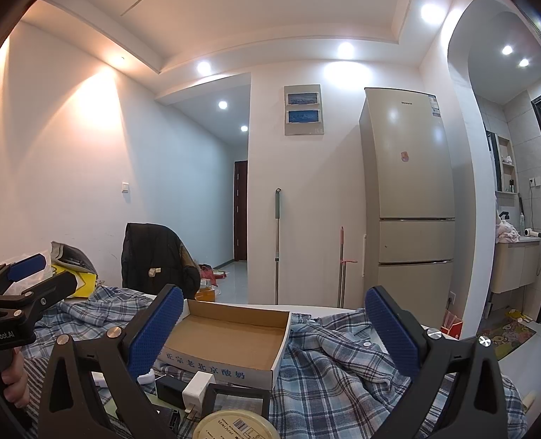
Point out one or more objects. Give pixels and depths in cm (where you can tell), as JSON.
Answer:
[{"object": "round cream lid", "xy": [238, 430]}, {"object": "plaid cloth", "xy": [344, 369], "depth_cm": 24.9}, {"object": "charger", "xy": [199, 385], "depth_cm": 17.9}, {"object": "box", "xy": [235, 370], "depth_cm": 22.5}]

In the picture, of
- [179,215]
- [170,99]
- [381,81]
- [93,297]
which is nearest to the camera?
[93,297]

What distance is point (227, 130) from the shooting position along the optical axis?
11.628 ft

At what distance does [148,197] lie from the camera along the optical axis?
219.7 centimetres

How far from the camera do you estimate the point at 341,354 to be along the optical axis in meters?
0.271

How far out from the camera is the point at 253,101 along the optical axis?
1.784m

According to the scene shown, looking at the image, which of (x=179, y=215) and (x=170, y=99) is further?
(x=179, y=215)

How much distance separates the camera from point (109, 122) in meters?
1.503

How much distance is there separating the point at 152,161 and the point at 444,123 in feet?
9.548

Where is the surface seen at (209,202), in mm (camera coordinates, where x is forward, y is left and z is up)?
(3651, 1059, 292)

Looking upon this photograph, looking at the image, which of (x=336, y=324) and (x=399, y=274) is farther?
(x=399, y=274)

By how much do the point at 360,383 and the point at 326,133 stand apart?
1.728 meters

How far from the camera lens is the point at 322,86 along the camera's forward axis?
162.6 centimetres

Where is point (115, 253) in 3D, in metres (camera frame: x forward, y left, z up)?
(1.697, 1.508, -0.322)

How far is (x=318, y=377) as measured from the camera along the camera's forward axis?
0.246 meters

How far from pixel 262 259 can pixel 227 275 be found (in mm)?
1957

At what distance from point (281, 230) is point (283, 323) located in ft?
4.322

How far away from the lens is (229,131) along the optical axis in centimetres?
361.0
